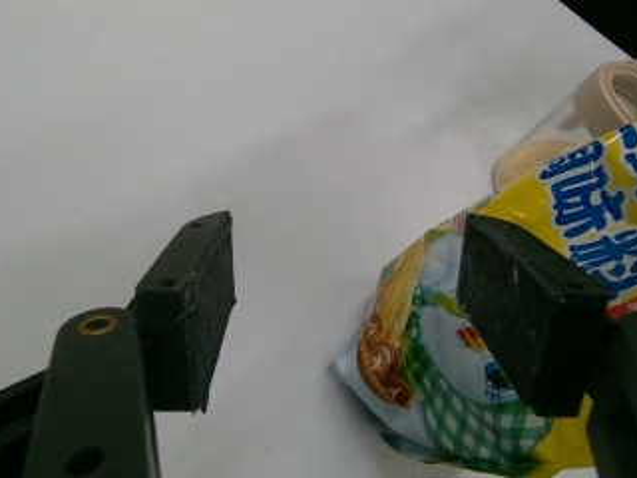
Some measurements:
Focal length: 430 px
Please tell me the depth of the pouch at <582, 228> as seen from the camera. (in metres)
0.141 metres
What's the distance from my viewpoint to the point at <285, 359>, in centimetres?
20.2 centimetres
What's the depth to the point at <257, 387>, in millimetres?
191 millimetres
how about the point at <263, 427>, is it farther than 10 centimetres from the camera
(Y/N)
Y
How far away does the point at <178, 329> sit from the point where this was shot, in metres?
0.073 metres
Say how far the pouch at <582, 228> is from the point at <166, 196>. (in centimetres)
18.4 centimetres
